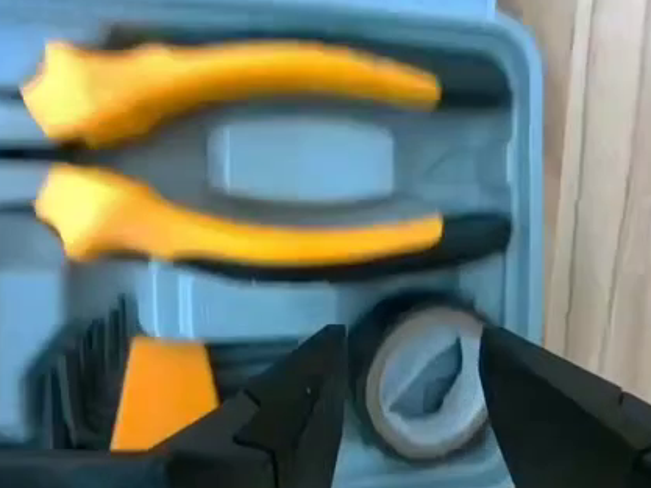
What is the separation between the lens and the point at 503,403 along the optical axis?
89 mm

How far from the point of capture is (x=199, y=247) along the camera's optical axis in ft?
0.370

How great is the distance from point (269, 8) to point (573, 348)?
0.425ft

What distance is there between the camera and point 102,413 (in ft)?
0.388

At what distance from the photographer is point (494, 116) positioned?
0.416 ft

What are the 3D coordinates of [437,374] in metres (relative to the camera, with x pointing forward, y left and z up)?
(0.127, -0.029, -0.034)

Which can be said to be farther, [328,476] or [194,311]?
[194,311]

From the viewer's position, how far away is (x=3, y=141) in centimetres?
11.2

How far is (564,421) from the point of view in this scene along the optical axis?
0.067 meters

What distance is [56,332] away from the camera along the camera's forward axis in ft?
0.383

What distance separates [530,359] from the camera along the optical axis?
0.083 metres

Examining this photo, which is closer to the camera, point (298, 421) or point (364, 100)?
point (298, 421)

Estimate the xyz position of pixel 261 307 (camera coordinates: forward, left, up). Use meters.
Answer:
(0.118, 0.014, -0.015)

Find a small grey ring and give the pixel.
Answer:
(419,384)

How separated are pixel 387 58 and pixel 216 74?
0.128ft

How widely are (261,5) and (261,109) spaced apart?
0.073 feet

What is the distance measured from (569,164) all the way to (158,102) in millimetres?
116
